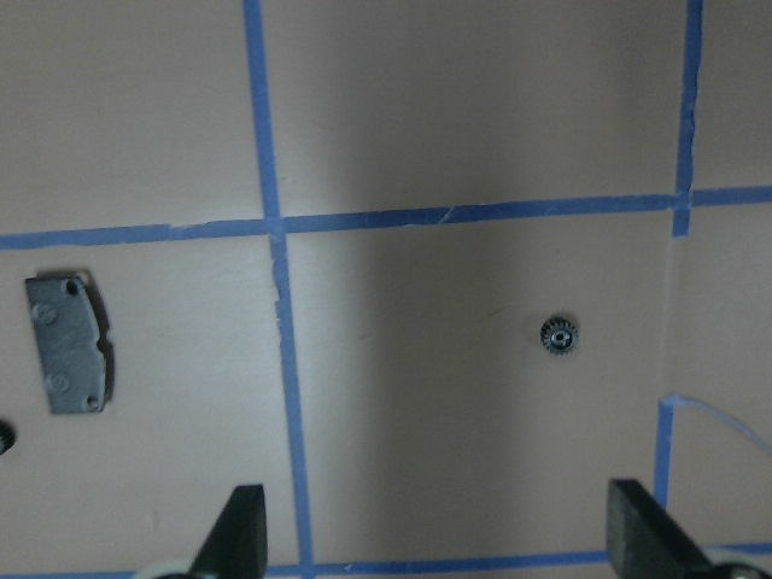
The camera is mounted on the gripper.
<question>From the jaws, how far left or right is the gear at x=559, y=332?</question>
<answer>Right 9.0cm</answer>
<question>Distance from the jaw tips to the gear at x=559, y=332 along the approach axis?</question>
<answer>18.7cm</answer>
